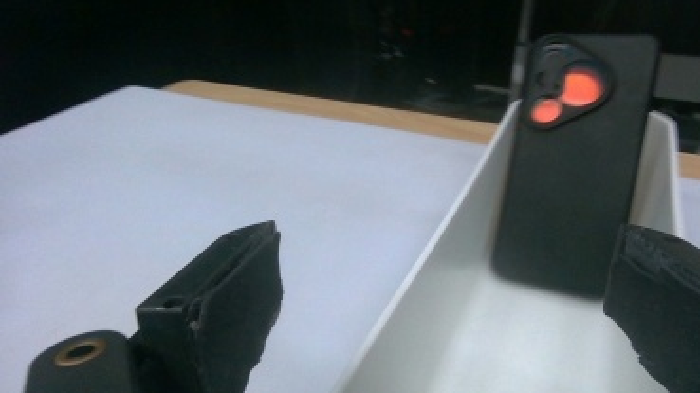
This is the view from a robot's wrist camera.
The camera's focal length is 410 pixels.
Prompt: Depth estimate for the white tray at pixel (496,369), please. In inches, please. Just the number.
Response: 8.9

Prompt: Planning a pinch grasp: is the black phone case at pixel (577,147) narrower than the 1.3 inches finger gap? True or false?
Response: False.

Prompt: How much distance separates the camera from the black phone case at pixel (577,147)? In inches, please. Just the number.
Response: 10.1

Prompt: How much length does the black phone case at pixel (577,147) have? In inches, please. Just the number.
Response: 6.2

